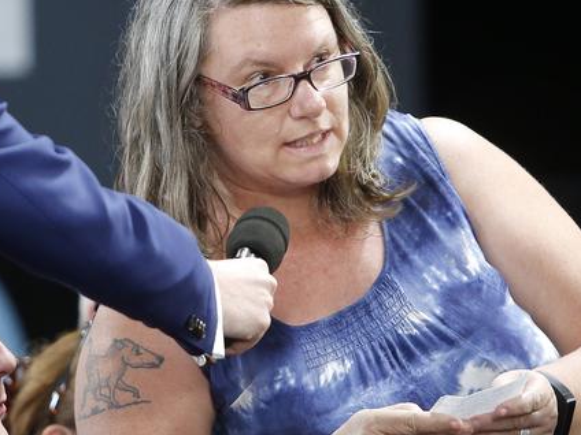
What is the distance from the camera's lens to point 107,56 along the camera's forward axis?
9793mm

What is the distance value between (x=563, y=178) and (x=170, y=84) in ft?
20.6

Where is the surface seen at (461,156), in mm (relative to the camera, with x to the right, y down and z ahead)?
(261, -93, 5196)

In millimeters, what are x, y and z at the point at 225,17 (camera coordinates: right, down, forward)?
(-94, -289, 4885)

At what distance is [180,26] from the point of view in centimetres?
496

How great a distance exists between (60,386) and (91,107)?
3.61 m

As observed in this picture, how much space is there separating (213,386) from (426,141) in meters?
0.64

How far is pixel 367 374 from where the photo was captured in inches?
190

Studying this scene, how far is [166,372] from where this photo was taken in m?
4.80

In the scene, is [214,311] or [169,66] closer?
[214,311]

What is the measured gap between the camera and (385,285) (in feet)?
16.3

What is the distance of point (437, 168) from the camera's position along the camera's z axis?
5.16 meters

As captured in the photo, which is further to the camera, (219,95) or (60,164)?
(219,95)

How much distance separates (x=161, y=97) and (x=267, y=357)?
0.44 m

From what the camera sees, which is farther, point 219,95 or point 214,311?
point 219,95

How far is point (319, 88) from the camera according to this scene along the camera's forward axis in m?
4.90

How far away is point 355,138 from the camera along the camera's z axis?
519 cm

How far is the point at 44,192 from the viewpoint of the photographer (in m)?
3.74

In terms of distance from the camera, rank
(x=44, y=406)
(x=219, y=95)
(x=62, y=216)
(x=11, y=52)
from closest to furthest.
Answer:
(x=62, y=216) < (x=219, y=95) < (x=44, y=406) < (x=11, y=52)

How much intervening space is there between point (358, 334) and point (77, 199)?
3.78ft

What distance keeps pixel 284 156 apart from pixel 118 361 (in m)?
0.38

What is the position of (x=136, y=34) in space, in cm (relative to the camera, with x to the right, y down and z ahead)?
(-24, -28, 519)

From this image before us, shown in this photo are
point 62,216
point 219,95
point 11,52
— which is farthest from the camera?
point 11,52
